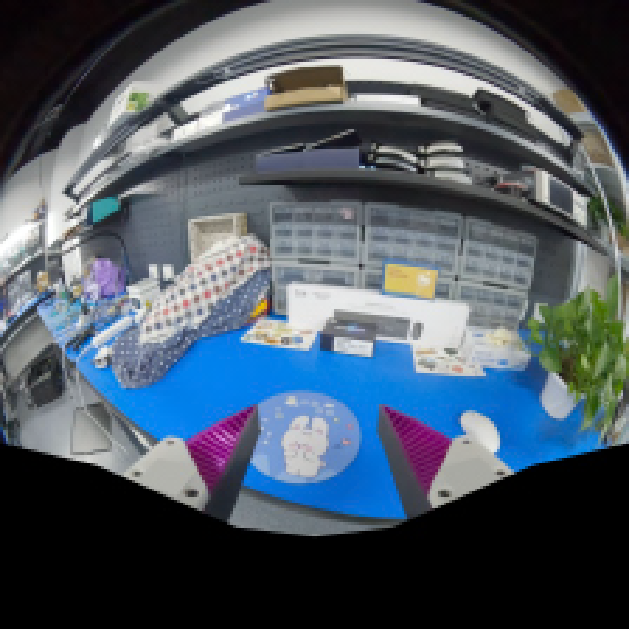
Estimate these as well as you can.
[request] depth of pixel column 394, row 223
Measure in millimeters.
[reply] 614
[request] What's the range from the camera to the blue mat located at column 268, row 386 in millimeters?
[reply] 518
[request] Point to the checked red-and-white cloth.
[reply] column 192, row 299
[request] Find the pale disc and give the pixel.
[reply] column 304, row 436
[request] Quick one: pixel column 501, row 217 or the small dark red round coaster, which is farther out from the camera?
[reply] Small dark red round coaster not visible.
